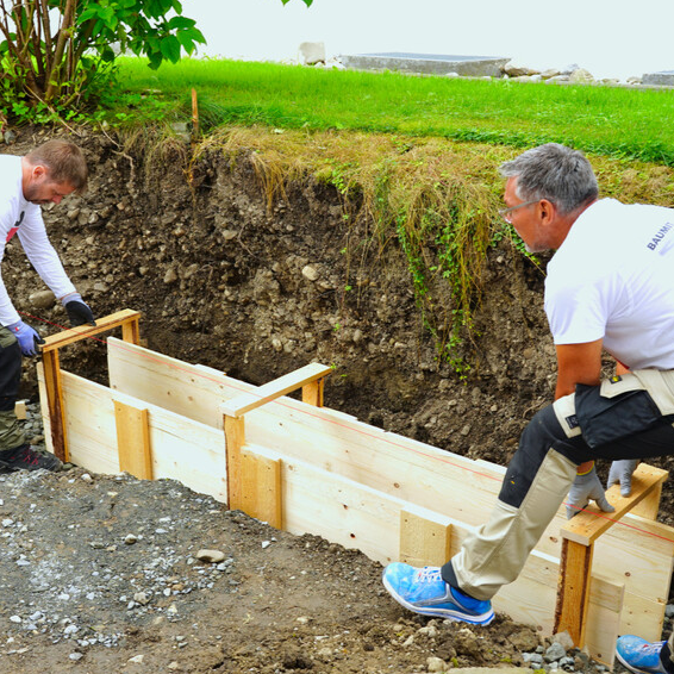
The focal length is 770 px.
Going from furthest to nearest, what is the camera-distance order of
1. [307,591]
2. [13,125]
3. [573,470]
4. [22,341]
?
[13,125]
[22,341]
[307,591]
[573,470]

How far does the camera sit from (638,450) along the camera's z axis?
8.46ft

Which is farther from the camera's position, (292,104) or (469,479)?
(292,104)

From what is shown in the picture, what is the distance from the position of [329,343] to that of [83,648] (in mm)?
2589

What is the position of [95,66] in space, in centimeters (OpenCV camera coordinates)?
(-183, -206, 585)

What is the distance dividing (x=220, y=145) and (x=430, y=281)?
1.85 meters

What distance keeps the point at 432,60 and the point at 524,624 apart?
30.0ft

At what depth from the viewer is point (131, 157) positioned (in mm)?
5498

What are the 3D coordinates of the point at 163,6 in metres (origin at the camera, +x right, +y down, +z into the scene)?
(-1.30, -2.47, 5.79)

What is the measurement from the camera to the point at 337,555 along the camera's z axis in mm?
3494

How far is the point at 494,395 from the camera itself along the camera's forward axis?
14.7ft

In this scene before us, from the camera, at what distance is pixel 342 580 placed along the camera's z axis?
3.29 metres

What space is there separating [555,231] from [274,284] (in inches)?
109

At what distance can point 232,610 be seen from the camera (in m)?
3.05

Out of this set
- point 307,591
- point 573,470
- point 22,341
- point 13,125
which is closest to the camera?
point 573,470

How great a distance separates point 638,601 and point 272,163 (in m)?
3.31

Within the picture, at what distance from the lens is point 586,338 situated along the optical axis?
243 centimetres

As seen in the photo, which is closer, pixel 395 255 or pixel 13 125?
pixel 395 255

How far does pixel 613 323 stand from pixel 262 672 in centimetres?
165

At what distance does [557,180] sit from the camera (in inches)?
100

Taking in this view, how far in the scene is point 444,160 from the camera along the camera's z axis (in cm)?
471

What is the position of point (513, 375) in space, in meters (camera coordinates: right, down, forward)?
(1.00, 0.22, 4.39)

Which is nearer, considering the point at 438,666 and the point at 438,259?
the point at 438,666
